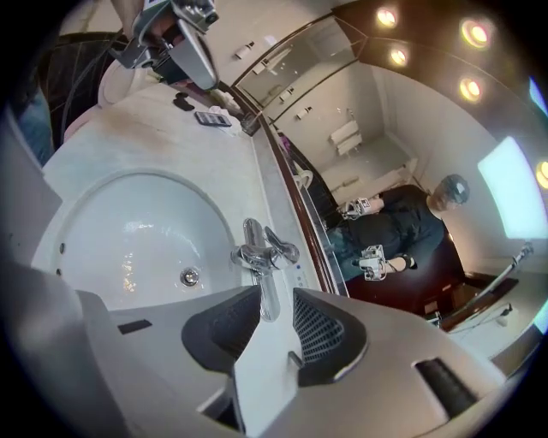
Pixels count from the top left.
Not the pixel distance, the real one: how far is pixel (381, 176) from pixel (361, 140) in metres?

Roughly 0.527 m

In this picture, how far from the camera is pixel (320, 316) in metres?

Roughly 0.066 m

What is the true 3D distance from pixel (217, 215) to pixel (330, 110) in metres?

Roughly 1.501 m

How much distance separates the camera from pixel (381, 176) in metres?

Roughly 1.341 m

